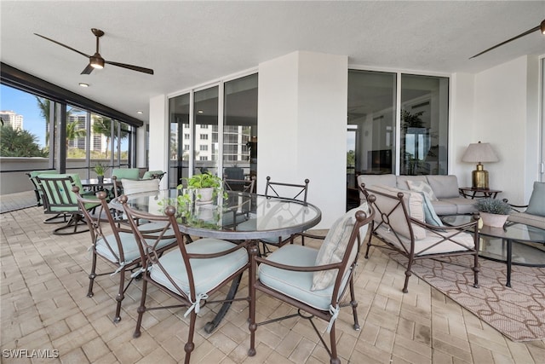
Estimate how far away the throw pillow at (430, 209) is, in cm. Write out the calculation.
Endpoints: (421, 192), (440, 226)
Actual span ≈ 34.5 cm
Span in pixels = √((440 − 421)² + (226 − 192)²) = 39 px
Focal length ≈ 240 px
Depth = focal length × actual span ÷ span in pixels = 240 × 34.5 ÷ 39 = 212.3 cm
